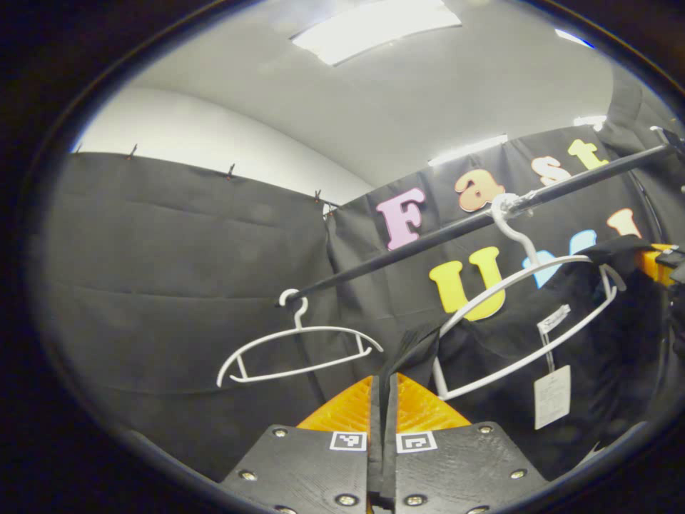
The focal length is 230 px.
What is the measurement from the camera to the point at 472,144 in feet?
6.65

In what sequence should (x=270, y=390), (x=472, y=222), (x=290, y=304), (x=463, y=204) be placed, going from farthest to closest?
(x=463, y=204)
(x=270, y=390)
(x=290, y=304)
(x=472, y=222)

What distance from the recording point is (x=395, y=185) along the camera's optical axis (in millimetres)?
1271

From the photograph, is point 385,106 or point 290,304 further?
point 385,106

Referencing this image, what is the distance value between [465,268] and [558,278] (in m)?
0.72

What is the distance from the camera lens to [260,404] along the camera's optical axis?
2.138ft

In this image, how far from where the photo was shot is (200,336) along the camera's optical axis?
62.9cm

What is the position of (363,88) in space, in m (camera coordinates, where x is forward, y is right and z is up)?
(1.527, 0.094, 1.736)

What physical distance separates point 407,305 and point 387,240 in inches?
16.08

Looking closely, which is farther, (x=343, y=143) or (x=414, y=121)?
(x=343, y=143)

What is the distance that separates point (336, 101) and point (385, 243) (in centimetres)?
170.3

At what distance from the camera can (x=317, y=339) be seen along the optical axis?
1006 mm

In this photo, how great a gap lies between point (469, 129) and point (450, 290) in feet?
7.13

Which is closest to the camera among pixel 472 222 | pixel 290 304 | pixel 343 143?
pixel 472 222

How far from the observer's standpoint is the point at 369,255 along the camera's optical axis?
4.027ft

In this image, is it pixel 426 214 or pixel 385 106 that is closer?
pixel 426 214

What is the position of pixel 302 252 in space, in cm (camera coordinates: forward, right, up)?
(123.4, -21.8, 2.9)

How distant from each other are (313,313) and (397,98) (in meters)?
2.18

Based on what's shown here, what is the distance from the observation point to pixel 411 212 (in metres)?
1.14

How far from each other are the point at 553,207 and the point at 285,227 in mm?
1357

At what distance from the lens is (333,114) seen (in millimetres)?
1863

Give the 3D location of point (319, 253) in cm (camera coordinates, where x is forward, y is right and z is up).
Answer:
(131.7, -13.5, 2.1)

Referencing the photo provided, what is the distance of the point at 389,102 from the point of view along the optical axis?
168.7cm
